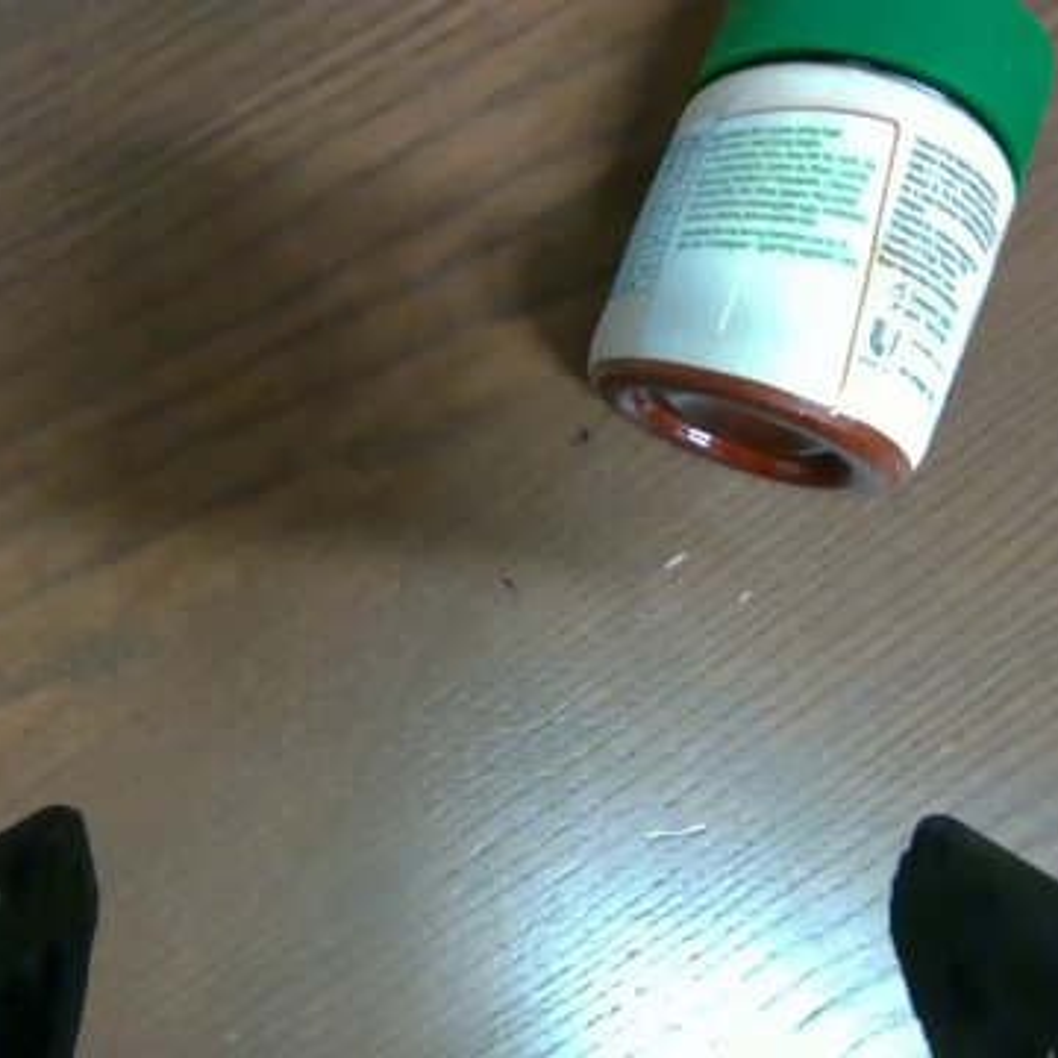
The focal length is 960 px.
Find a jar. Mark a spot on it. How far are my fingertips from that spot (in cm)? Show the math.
Where the fingertips would meet: pixel (491, 868), depth ≈ 9.5 cm
Jar: pixel (809, 254), depth ≈ 15.2 cm
Forward = object depth − fingertip depth = 15.2 − 9.5 = 5.7 cm
Right of the fingertips ≈ 5.0 cm
Down from the fingertips ≈ -7.8 cm
Distance = √(forward² + right² + down²) = √(5.7² + 5.0² + (-7.8)²) = 10.9 cm
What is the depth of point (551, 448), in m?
0.218
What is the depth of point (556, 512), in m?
0.218
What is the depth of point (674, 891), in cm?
21.4
